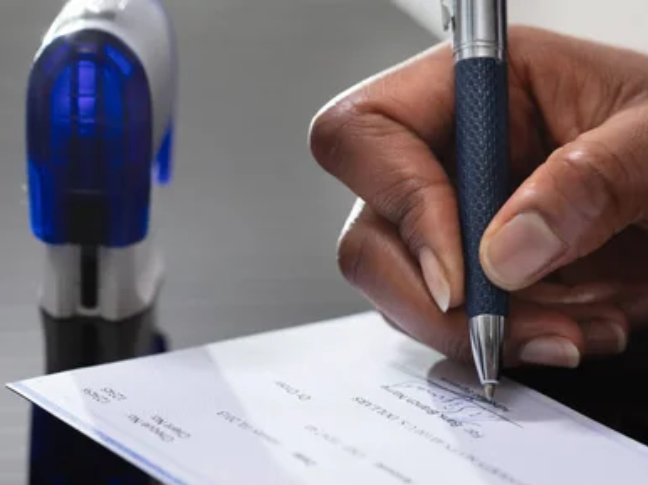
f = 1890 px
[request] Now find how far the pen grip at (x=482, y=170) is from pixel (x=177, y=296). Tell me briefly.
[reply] Approximately 4.0 inches.
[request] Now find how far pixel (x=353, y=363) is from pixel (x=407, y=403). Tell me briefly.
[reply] Approximately 1.0 inches.
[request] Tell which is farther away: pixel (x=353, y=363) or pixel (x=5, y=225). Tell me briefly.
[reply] Pixel (x=5, y=225).
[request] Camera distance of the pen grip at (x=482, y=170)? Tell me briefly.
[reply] Roughly 15.6 inches.
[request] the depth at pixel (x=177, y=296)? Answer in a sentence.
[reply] I'd estimate 18.2 inches.
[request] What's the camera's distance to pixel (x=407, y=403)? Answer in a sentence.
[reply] That's 15.2 inches.
